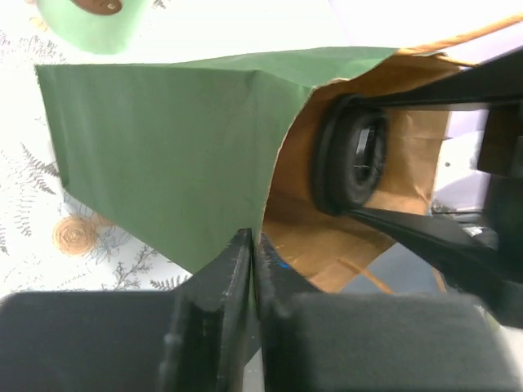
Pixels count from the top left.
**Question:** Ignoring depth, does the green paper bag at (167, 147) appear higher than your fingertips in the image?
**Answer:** yes

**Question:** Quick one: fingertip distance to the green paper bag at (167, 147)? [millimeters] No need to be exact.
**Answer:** 67 mm

